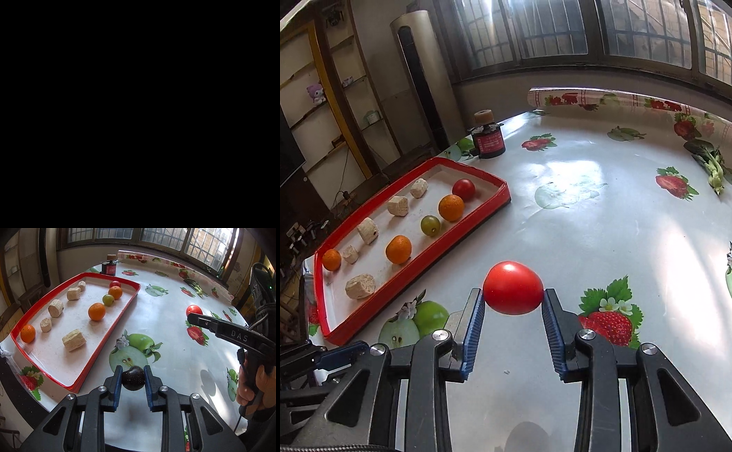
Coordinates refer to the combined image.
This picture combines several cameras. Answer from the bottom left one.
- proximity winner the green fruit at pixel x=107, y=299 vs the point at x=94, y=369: the point at x=94, y=369
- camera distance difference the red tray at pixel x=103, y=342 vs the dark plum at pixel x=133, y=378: 4.2 centimeters
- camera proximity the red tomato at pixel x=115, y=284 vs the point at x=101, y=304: the point at x=101, y=304
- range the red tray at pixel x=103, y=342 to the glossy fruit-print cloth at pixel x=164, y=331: 13.0 centimeters
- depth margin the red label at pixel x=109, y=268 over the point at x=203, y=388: 17.2 centimeters
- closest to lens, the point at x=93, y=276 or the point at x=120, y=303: the point at x=120, y=303
